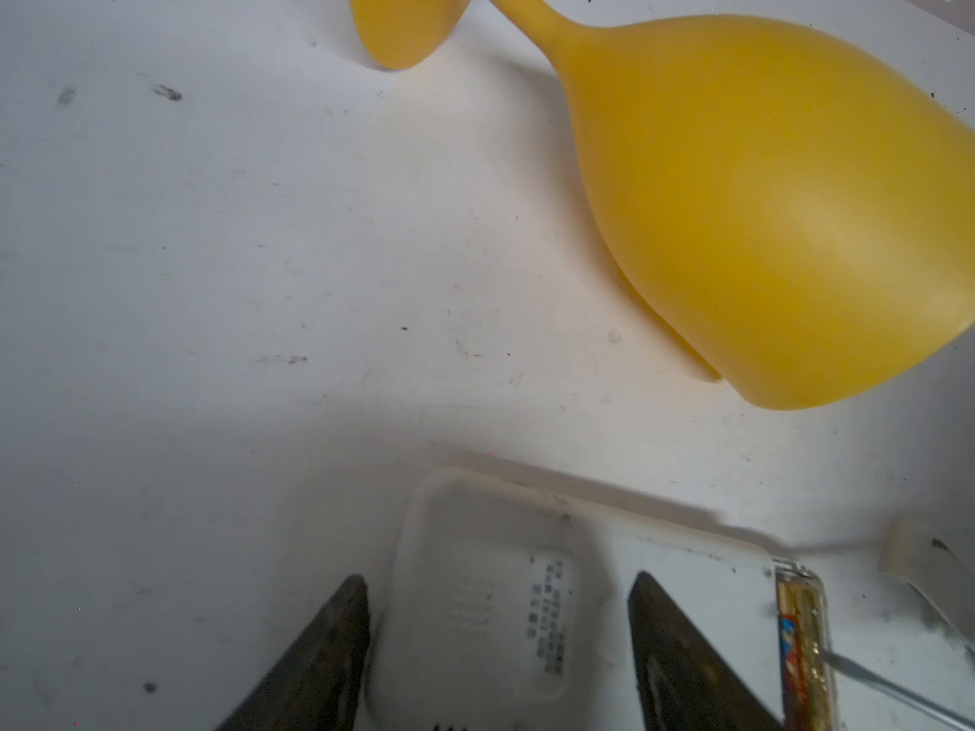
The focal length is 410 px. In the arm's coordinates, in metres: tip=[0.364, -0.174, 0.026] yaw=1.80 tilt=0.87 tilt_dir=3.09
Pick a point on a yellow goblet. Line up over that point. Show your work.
Yellow goblet: pixel (769, 221)
Spot straight below the gripper: (493, 593)
Offset right in the picture ≈ 0.051 m
Offset up in the picture ≈ 0.074 m
Picture right, in the arm's axes = (cos(yaw), sin(yaw)) = (cos(1.80), sin(1.80)) = (-0.227, 0.974)
Picture up, in the arm's axes = (-sin(yaw), cos(yaw)) = (-0.974, -0.227)
Move = offset right × picture right + offset up × picture up = 0.051 × (-0.227, 0.974) + 0.074 × (-0.974, -0.227) = (-0.084, 0.033) m
Goal = tip + move = (0.364, -0.174) + (-0.084, 0.033) = (0.280, -0.141) m
Distance to move = √((-0.084)² + 0.033²) = 0.090 m
Lined up already (within 0.02 m)? 0.090 ≥ 0.02, so no
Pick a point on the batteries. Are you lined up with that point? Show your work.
Batteries: pixel (801, 640)
Spot straight below the gripper: (493, 593)
Offset right in the picture ≈ 0.092 m
Offset up in the picture ≈ -0.015 m
Picture right, in the arm's axes = (cos(yaw), sin(yaw)) = (cos(1.80), sin(1.80)) = (-0.227, 0.974)
Picture up, in the arm's axes = (-sin(yaw), cos(yaw)) = (-0.974, -0.227)
Move = offset right × picture right + offset up × picture up = 0.092 × (-0.227, 0.974) + (-0.015) × (-0.974, -0.227) = (-0.006, 0.093) m
Goal = tip + move = (0.364, -0.174) + (-0.006, 0.093) = (0.358, -0.081) m
Distance to move = √((-0.006)² + 0.093²) = 0.093 m
Lined up (within 0.02 m)? 0.093 ≥ 0.02, so no
